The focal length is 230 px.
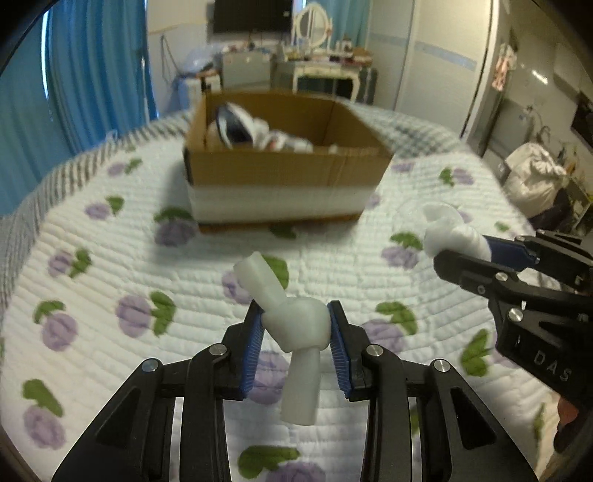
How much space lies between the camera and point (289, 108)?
31.3cm

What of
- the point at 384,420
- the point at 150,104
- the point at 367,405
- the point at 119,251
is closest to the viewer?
the point at 384,420

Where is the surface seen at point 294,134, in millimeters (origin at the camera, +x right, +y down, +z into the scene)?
(0, -194, 353)

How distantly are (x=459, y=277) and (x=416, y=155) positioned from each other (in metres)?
0.353

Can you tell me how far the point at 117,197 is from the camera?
0.255 metres

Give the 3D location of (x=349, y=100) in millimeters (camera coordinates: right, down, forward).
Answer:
(572, -1539, 1953)

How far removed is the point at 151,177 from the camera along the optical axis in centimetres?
28.9

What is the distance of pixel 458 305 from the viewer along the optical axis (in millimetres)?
179

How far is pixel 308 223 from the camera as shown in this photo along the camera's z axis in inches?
11.06

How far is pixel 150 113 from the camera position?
4.658 ft

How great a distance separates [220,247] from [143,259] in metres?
0.093

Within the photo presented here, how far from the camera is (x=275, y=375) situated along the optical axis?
16.4 cm

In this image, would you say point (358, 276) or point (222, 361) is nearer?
point (222, 361)

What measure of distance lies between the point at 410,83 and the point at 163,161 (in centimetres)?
243.8

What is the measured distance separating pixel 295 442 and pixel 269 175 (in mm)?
229

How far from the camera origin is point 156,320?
0.182 metres

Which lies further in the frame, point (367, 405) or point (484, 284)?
point (367, 405)

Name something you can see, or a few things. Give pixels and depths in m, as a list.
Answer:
- open cardboard box [282, 167]: 0.197 m
- knotted white sock [297, 334]: 0.095 m
